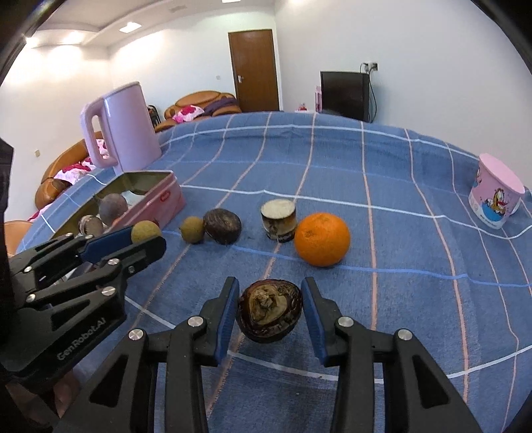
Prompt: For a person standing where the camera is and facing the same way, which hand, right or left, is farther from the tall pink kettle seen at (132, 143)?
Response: right

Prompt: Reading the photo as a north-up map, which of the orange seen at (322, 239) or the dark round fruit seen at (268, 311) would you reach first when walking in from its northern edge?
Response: the orange

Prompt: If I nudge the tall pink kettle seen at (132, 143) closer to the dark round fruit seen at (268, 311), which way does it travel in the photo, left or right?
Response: right

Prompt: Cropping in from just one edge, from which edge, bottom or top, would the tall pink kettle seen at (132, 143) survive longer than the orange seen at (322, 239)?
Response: bottom

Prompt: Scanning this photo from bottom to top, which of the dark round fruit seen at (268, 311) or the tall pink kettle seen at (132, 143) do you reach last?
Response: the tall pink kettle

